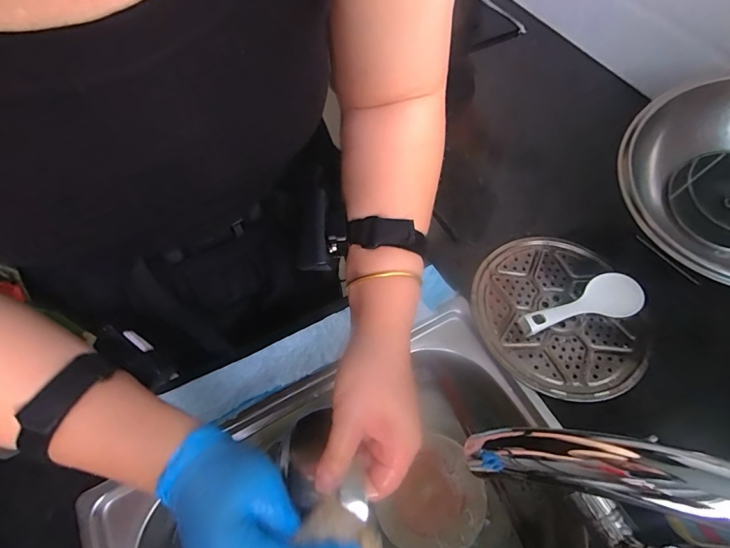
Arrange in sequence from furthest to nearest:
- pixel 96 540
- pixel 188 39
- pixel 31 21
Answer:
1. pixel 96 540
2. pixel 188 39
3. pixel 31 21

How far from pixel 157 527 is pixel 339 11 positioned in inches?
21.48

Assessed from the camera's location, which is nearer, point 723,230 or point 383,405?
point 383,405

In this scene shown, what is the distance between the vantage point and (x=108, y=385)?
310 millimetres

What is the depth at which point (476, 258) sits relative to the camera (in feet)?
2.034

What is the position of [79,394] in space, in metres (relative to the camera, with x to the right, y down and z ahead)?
(-0.205, 0.087, 0.300)

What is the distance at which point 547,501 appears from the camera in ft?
1.679

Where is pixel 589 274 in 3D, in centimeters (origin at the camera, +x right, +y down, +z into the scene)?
(33.5, 0.0, 59.8)

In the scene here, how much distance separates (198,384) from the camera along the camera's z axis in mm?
525

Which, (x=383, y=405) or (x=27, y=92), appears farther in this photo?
(x=383, y=405)

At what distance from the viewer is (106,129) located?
205mm

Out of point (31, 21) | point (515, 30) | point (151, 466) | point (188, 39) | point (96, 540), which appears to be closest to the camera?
point (31, 21)

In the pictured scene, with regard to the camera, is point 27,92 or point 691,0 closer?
point 27,92

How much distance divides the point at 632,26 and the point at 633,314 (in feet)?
1.894

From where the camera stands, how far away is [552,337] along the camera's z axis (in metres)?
0.546

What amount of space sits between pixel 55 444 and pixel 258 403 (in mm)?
236

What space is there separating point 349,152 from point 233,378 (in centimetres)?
33.5

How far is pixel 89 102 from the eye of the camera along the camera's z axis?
188 millimetres

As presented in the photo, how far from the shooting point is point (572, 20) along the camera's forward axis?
2.815ft

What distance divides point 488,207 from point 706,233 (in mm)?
299

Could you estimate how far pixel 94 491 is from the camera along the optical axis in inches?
18.05

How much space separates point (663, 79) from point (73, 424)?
996 millimetres

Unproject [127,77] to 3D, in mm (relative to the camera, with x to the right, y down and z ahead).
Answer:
(-106, -88, 187)
